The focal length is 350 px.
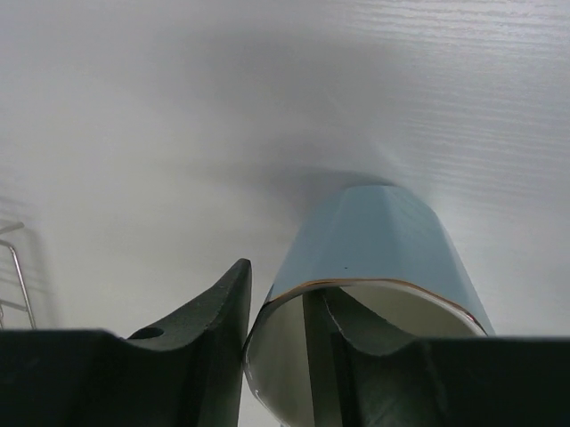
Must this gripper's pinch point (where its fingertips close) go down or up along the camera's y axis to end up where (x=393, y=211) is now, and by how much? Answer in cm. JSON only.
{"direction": "up", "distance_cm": 2.3}

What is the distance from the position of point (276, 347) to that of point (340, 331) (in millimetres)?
64

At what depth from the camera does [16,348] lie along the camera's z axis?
0.107ft

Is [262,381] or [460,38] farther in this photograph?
[460,38]

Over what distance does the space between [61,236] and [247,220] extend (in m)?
0.158

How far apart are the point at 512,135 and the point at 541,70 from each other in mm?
30

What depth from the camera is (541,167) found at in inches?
6.80

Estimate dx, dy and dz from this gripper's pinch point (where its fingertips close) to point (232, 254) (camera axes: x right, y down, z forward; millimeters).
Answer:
(-32, 6, 91)

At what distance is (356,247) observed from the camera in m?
0.123

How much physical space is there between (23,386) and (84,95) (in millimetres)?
230

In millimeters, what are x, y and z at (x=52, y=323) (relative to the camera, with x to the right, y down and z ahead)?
(-217, 100, 322)

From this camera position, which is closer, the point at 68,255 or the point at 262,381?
the point at 262,381

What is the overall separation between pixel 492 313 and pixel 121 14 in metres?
0.278

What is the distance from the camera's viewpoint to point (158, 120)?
8.30 inches

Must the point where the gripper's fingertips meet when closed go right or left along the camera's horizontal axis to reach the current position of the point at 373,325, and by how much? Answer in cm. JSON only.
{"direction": "right", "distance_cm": 2.4}

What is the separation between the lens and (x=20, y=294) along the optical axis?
31.4 centimetres

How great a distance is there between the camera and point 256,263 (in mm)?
238

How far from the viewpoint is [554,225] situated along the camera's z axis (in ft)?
0.600

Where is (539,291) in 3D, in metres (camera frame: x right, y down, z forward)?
(0.147, 0.043, 0.200)

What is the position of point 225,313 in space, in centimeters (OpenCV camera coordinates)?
(-1.5, 2.4, 8.6)

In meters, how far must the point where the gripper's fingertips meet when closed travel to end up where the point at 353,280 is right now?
0.054

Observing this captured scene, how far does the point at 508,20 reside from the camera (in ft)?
0.499

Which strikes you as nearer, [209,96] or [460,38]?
[460,38]

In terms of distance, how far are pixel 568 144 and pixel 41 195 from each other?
33.3 centimetres

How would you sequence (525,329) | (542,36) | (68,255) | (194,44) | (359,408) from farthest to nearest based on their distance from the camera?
(68,255) > (525,329) > (194,44) > (542,36) > (359,408)

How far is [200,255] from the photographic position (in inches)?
9.72

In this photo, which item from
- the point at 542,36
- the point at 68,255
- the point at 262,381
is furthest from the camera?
the point at 68,255
